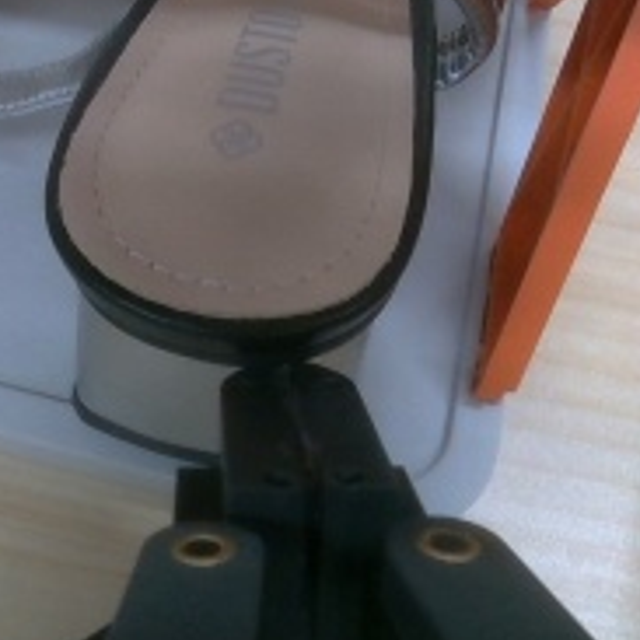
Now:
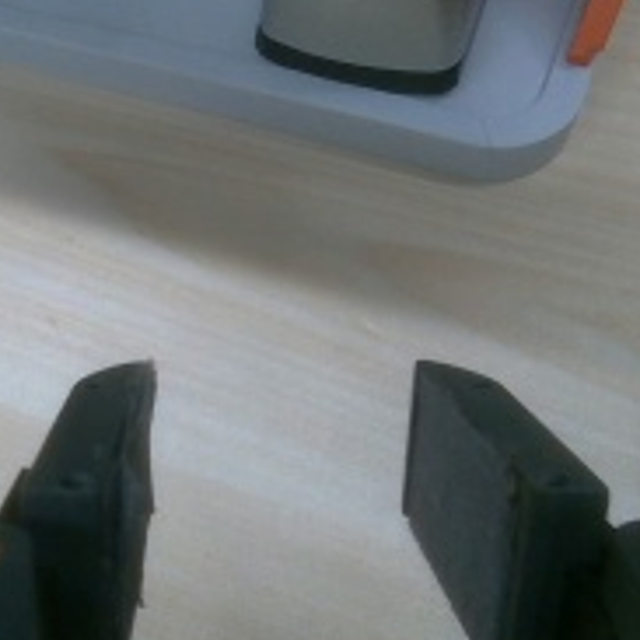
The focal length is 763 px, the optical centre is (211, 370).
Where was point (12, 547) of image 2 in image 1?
on the gripper
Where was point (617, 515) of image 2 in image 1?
out of view
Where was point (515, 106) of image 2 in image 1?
[417, 464]
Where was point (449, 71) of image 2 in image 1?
hidden
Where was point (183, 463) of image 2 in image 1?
out of view
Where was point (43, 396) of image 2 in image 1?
out of view
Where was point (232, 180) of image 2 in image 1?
[60, 564]
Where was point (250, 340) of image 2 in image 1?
out of view
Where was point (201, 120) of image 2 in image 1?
[12, 468]
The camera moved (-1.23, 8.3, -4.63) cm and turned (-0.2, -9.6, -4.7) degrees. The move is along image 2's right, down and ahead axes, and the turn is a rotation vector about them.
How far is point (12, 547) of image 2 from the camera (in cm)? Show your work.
Match in image 1: it moves with the camera, so can't triangulate
Estimated depth ≈ 6.9 cm
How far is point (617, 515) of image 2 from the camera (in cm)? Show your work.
Match in image 1: out of view, so can't triangulate
Estimated depth ≈ 15.1 cm
